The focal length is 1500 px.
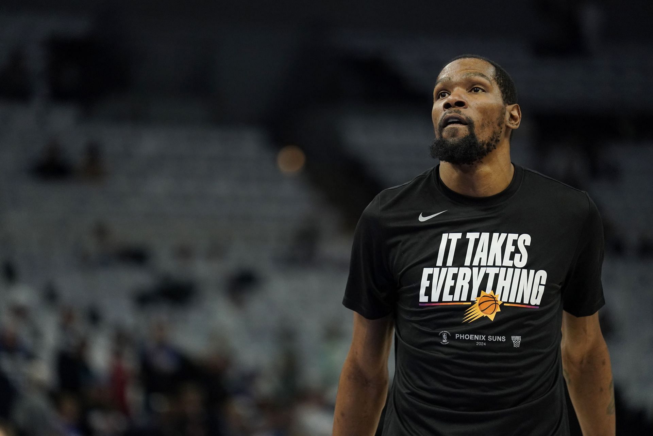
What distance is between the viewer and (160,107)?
24422 mm

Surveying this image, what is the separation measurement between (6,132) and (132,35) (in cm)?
372

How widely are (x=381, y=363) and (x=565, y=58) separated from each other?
2459 centimetres

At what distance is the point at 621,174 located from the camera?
2314 centimetres

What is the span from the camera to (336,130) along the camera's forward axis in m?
24.6

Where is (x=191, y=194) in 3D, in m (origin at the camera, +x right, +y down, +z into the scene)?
(-1.92, -0.33, 21.41)

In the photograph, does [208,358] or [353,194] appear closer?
[208,358]

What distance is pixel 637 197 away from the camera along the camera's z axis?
2248 centimetres

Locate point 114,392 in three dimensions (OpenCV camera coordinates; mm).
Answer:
(-1727, 1420, 12227)

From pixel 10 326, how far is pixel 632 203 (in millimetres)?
12008

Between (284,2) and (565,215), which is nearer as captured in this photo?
(565,215)

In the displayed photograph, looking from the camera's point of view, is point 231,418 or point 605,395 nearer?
point 605,395

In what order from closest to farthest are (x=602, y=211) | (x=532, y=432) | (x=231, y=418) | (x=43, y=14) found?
(x=532, y=432)
(x=231, y=418)
(x=602, y=211)
(x=43, y=14)

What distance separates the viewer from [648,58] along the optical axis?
1082 inches

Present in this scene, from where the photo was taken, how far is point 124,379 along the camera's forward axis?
1231cm

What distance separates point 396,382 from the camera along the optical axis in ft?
10.7

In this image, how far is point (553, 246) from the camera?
3.12 meters

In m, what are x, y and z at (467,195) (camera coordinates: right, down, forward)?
(0.30, -0.05, 3.22)

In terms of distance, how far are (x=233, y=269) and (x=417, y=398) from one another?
50.2ft

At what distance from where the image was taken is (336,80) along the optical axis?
84.7 feet

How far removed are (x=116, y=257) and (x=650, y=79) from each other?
12.3 meters

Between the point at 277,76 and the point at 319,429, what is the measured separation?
1564 cm

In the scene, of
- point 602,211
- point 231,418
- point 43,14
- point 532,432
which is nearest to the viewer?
point 532,432
